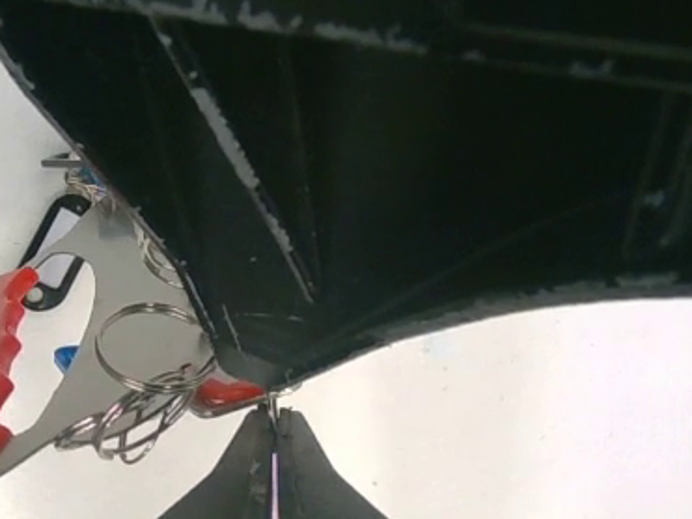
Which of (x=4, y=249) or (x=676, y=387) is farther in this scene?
(x=676, y=387)

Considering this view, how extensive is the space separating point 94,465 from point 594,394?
0.341 metres

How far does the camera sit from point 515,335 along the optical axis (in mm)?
444

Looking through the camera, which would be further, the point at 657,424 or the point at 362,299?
the point at 657,424

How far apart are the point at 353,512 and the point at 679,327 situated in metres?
0.520

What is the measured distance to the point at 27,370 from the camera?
0.893 feet

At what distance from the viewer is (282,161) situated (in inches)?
3.28

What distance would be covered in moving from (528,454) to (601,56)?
450mm

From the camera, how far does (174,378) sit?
0.478 feet

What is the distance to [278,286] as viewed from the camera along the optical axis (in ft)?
0.329

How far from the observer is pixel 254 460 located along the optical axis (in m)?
0.108

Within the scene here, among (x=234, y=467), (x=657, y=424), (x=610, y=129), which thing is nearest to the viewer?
(x=610, y=129)

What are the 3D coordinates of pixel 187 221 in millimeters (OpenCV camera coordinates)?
(-22, -5, 99)

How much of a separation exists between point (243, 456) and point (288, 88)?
60 millimetres

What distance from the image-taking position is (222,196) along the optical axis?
3.68 inches

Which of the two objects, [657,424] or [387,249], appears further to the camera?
[657,424]

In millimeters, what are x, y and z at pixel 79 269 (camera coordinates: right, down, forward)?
(-105, 4, 279)

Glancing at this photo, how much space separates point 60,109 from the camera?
7.9 centimetres

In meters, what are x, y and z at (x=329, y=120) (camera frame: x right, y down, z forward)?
(-0.002, -0.014, 0.076)

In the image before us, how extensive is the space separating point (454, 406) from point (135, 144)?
35.6 cm

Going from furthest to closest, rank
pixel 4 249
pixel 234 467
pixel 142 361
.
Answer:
pixel 4 249
pixel 142 361
pixel 234 467

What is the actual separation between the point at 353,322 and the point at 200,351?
0.061 metres

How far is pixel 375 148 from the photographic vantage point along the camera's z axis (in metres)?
0.075
